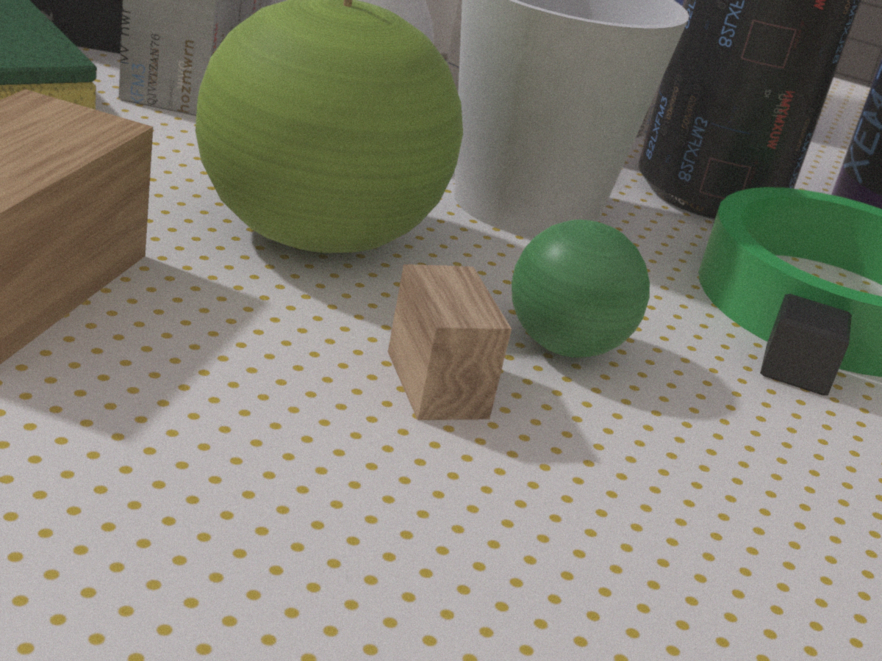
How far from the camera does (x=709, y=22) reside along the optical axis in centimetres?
43.0

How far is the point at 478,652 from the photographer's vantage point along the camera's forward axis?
0.236 m

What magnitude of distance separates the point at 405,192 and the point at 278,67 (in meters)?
0.051

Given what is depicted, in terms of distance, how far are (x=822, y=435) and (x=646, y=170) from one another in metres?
0.167

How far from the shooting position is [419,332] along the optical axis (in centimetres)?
30.3

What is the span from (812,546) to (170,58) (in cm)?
29.5

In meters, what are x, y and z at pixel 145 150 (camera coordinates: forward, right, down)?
(0.333, -0.083, -0.051)

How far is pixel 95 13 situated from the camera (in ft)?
1.623

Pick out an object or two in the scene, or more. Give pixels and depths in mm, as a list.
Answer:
- block (807, 344): 347 mm

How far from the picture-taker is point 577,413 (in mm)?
320

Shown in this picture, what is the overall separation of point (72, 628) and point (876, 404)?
0.243 meters

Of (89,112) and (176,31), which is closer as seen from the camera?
(89,112)

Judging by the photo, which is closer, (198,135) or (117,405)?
(117,405)

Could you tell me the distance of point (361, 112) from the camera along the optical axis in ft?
1.079

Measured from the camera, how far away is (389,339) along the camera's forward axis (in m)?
0.328

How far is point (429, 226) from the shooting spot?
40.8 cm

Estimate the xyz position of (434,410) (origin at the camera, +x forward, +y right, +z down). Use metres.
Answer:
(0.303, -0.002, 0.021)

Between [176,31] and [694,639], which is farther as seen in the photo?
[176,31]
